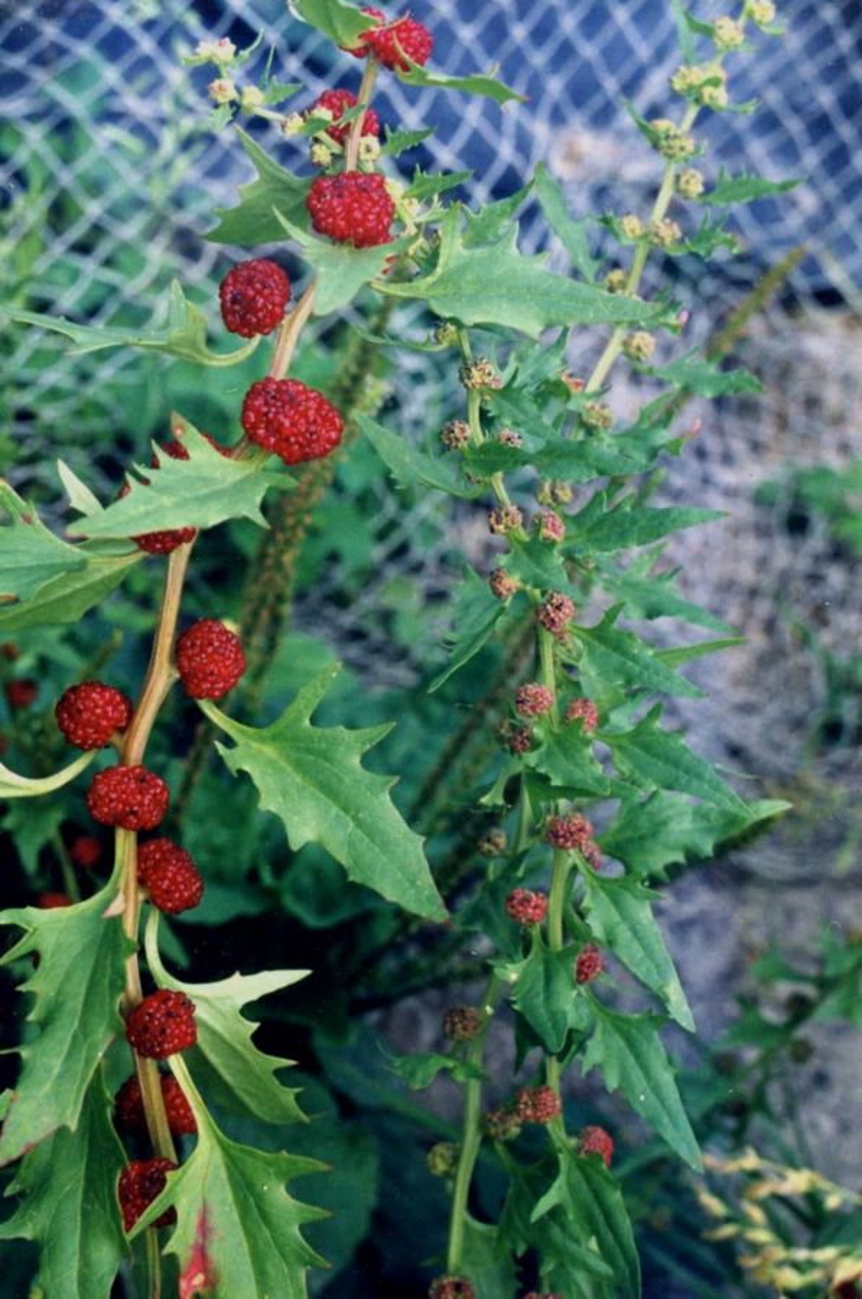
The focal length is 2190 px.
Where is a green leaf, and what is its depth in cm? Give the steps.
Pixel: (514, 290)
Edges: (379, 285), (656, 313)
Size in pixels = sqrt((656 - 379)^2 + (313 - 285)^2) = 278 px
Actual size: about 3.6 cm
Depth = focal length * actual size / size in pixels = 2190 * 3.6 / 278 = 28.4 cm
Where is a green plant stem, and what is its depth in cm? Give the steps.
Pixel: (469, 1133)
Edges: (452, 1272), (493, 977)
Size in pixels = sqrt((493 - 452)^2 + (1272 - 977)^2) = 298 px
Actual size: about 4.5 cm
Depth = focal length * actual size / size in pixels = 2190 * 4.5 / 298 = 33.1 cm
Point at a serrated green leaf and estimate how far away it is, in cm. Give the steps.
Pixel: (334, 797)
Edges: (204, 702), (441, 918)
Size in pixels = sqrt((441 - 204)^2 + (918 - 702)^2) = 321 px
Actual size: about 4.2 cm
Depth = focal length * actual size / size in pixels = 2190 * 4.2 / 321 = 28.7 cm
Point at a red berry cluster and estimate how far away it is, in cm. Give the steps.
Pixel: (210, 658)
Edges: (208, 697), (210, 618)
Size in pixels = sqrt((210 - 208)^2 + (697 - 618)^2) = 79 px
Actual size: about 1.0 cm
Depth = focal length * actual size / size in pixels = 2190 * 1.0 / 79 = 27.7 cm
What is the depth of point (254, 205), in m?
0.30
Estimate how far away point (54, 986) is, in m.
0.28
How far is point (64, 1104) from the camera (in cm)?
27.5
